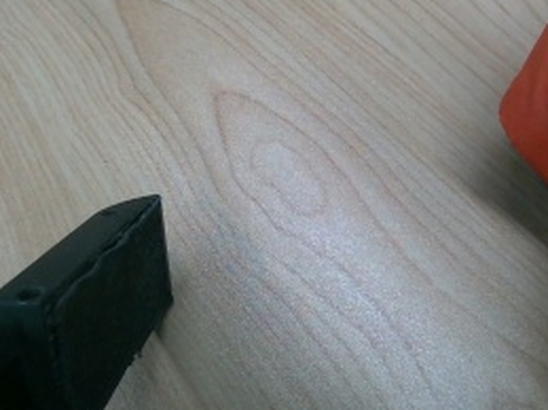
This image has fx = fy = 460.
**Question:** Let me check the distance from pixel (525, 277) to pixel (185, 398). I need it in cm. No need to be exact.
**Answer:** Going straight from pixel (525, 277) to pixel (185, 398) covers 8 cm.

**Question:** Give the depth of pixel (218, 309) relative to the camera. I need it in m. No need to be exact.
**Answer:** Pixel (218, 309) is at a depth of 0.10 m.

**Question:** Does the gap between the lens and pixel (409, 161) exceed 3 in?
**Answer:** Yep

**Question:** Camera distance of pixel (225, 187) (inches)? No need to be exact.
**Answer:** The range from the camera to pixel (225, 187) is 5 in.

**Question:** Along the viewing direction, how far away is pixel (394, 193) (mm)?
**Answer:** Measured from the camera, pixel (394, 193) is 111 mm away.

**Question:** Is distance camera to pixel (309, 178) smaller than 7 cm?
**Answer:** Nope

